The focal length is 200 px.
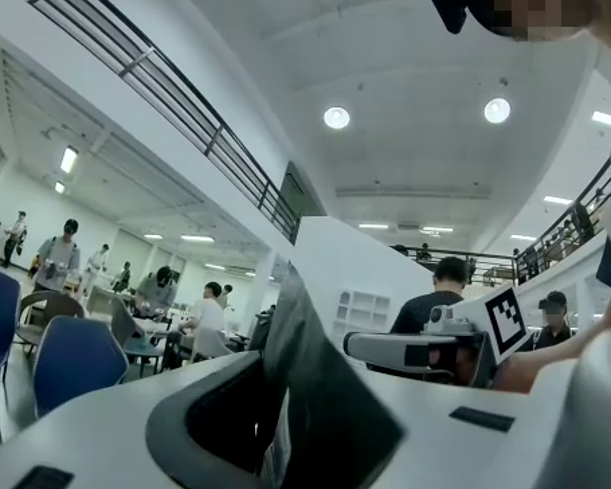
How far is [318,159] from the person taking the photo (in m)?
6.693

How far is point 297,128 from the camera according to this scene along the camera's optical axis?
17.205 feet

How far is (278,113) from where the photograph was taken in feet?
14.510

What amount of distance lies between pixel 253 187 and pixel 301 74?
324.9 cm

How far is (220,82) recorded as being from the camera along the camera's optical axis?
10.004ft

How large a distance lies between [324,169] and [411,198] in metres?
3.576

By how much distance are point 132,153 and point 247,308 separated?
3.747 meters

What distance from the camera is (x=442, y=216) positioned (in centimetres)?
812.4

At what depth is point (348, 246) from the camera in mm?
4964

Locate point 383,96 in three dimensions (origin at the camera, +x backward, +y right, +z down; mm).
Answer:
(-4535, 2097, -3731)

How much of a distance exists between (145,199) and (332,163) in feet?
19.579

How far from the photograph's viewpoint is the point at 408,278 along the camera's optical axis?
423.0 centimetres

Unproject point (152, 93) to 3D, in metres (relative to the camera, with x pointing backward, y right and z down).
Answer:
(-1.873, -1.924, -2.086)

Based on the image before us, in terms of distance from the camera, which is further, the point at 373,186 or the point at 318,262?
the point at 373,186

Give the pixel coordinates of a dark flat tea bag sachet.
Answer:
[321,414]

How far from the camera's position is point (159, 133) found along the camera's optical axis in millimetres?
1940

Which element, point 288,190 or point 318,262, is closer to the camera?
point 318,262
